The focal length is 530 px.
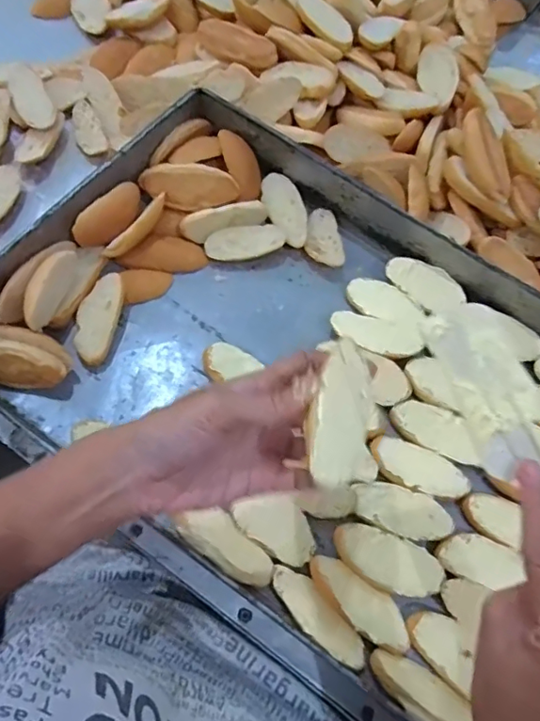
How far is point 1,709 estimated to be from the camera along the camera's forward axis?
0.197 m

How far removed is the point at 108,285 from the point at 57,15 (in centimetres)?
41.6

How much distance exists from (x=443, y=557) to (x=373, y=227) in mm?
318

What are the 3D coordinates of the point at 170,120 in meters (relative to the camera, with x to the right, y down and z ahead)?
(-0.099, -0.239, 0.525)

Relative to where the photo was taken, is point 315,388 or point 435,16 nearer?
point 315,388

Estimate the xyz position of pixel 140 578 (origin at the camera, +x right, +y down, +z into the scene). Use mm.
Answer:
(-109, 184, 446)

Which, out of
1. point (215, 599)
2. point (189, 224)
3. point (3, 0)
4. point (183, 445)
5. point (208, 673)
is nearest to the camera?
point (183, 445)

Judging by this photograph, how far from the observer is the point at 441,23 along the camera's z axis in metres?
0.684

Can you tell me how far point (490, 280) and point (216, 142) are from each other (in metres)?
0.304

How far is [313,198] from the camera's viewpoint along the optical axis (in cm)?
56.0

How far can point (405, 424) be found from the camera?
0.479 metres

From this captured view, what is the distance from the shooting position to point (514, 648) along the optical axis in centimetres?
24.6

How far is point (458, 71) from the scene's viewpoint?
569 mm

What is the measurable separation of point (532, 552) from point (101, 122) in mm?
560

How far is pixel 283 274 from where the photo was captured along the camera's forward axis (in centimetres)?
53.8

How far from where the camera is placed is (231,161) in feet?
1.772

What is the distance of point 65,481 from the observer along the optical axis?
0.296 metres

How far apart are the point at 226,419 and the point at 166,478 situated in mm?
50

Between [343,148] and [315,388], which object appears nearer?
[315,388]

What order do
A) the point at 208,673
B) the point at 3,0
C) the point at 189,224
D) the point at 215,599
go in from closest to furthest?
the point at 208,673
the point at 215,599
the point at 189,224
the point at 3,0

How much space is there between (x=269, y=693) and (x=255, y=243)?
0.386m

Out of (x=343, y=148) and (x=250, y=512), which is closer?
(x=250, y=512)

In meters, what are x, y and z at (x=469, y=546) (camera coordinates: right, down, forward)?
(0.163, 0.151, 0.430)
